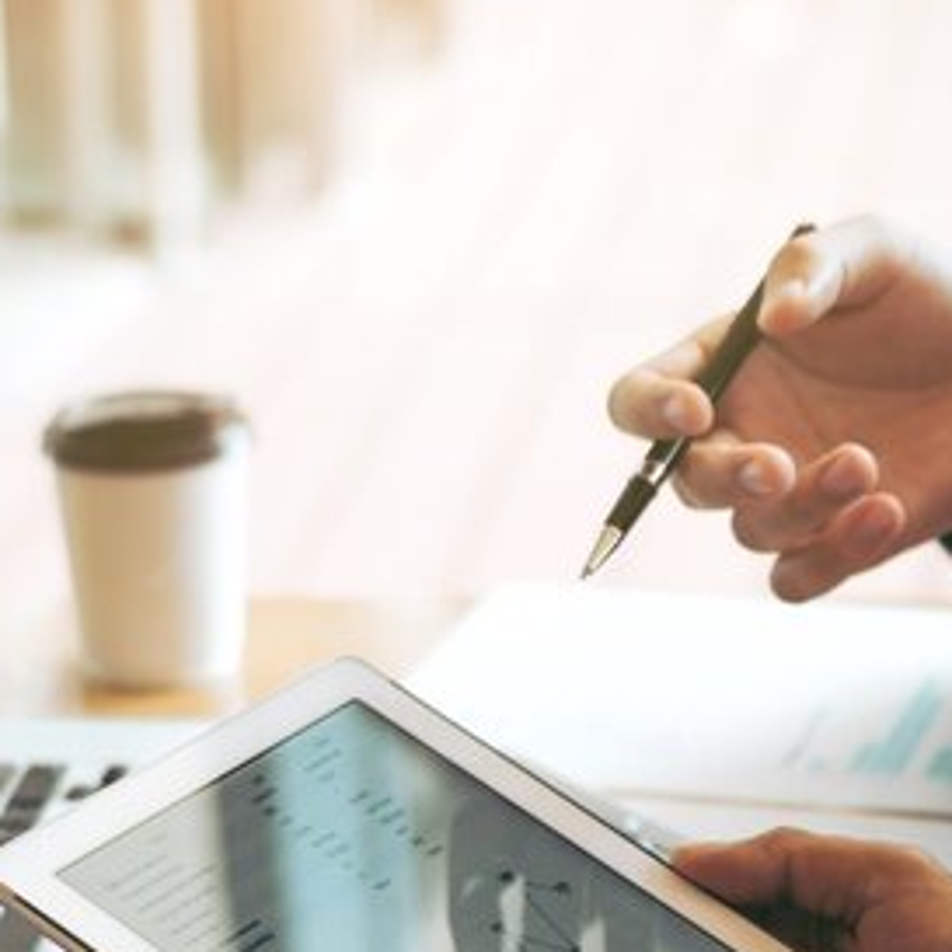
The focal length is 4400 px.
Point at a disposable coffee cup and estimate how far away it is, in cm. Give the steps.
Position in the image: (155, 535)
Opposite edges: (144, 392), (169, 685)
Apparent size = √((169 - 144)² + (685 - 392)²) = 294 px
Physical size ≈ 9.6 cm
Distance from the camera = focal length × physical size / apparent size = 4400 × 9.6 / 294 = 143.7 cm
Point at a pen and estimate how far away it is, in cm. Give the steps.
Position in the image: (678, 444)
Opposite edges: (587, 577), (810, 224)
Apparent size = √((810 - 587)² + (577 - 224)²) = 418 px
Physical size ≈ 12.2 cm
Distance from the camera = focal length × physical size / apparent size = 4400 × 12.2 / 418 = 128.4 cm
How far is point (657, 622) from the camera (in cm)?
148.8
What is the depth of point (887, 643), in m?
1.473
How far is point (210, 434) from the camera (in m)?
1.440
